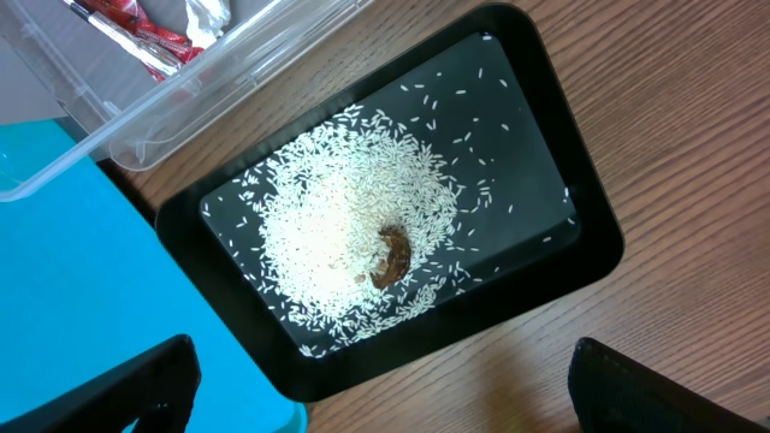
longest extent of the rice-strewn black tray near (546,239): 27 cm
